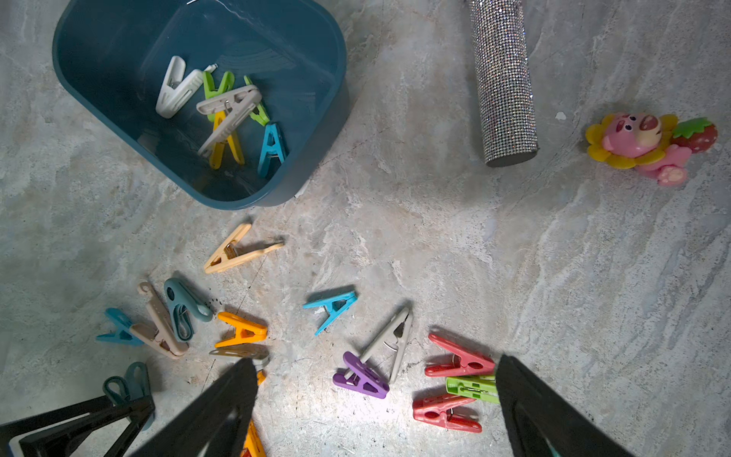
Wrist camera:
[request] To tow the white clothespin seen at (179,89) farther from the red clothespin seen at (432,410), which way should the robot drag it, right or left?
[reply] left
[request] If a sheet were pulled sideways across the picture so it covered the red clothespin seen at (432,410) before the white clothespin seen at (179,89), which side would it come from, left or right?
[reply] right
[request] Turn the image a quarter turn counterclockwise. Which of the white clothespin seen at (179,89) or the green clothespin seen at (478,387) would then be further right?
[reply] the green clothespin
[request] A puck slides from the green clothespin seen at (478,387) horizontally toward the right border of the image. Will it go over the image's central vertical line?
[reply] no
